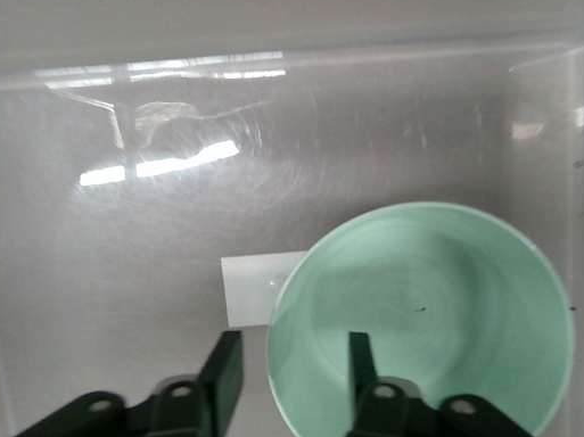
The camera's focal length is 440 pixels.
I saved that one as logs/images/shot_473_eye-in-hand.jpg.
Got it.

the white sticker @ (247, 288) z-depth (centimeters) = 21.6
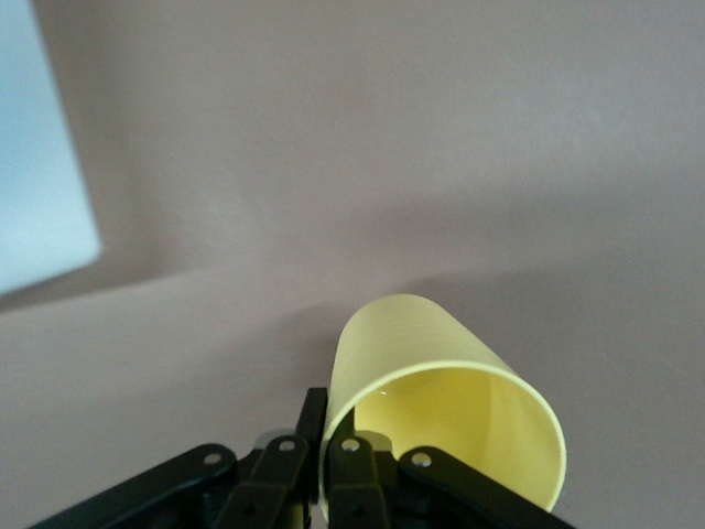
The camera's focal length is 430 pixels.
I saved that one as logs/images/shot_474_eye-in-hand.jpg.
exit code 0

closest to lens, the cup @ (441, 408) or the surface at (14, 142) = cup @ (441, 408)
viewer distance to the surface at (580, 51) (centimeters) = 24.7
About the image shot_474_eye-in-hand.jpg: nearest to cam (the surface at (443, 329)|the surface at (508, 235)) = surface at (443, 329)
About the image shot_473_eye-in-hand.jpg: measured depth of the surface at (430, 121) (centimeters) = 19.7
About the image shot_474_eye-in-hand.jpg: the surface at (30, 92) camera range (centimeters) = 22.8
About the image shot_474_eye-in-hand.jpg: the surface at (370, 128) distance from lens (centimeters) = 24.4
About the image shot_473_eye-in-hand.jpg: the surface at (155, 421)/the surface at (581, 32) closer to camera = surface at (155, 421)
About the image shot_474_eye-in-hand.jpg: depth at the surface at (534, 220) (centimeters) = 25.7
